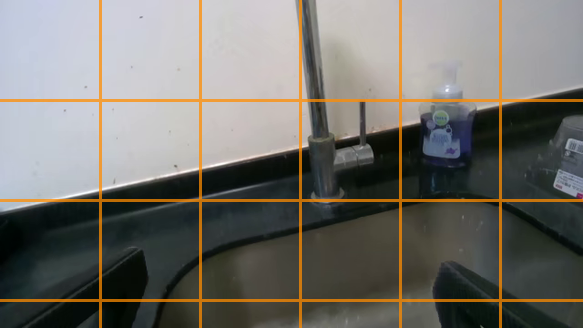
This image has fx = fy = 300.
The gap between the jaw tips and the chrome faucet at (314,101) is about 32.6 cm.
